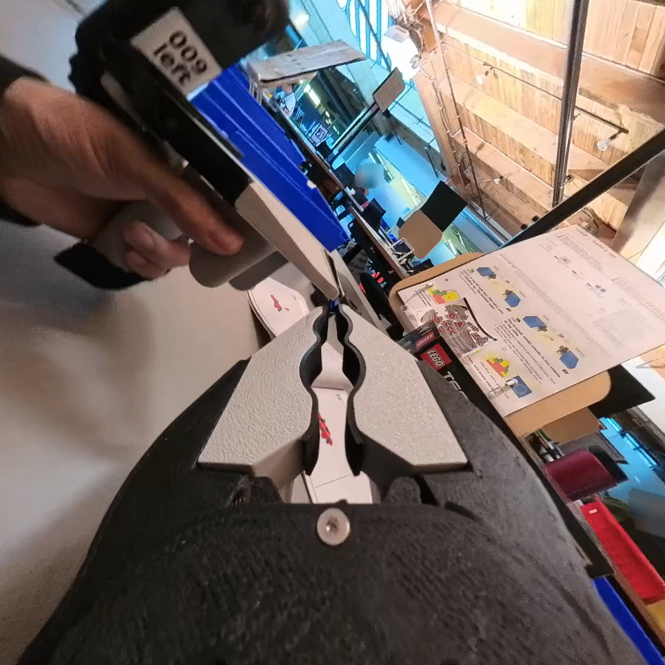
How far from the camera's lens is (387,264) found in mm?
2244

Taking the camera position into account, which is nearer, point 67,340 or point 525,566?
point 525,566

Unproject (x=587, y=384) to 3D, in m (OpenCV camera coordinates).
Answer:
(0.392, 0.081, 0.428)

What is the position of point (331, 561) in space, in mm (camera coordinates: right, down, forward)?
(0, 37, 45)

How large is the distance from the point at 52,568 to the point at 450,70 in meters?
6.798

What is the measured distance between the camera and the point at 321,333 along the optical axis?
124 mm

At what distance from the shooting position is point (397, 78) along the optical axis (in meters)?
2.937

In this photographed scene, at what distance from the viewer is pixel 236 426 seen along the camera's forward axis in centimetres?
7.2

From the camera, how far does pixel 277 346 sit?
101 mm

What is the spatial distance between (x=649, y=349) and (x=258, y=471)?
2.114ft

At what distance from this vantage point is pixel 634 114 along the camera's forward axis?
8.550 ft

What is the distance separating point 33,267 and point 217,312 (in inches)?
5.04

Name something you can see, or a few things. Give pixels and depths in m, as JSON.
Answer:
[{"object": "printed sheet", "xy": [539, 316], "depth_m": 0.494}]

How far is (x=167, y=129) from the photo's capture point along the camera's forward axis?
0.379ft

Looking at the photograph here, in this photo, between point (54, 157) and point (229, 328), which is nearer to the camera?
point (54, 157)

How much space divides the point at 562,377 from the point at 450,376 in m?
0.233

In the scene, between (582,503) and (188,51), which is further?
(582,503)

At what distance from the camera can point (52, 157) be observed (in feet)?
0.408
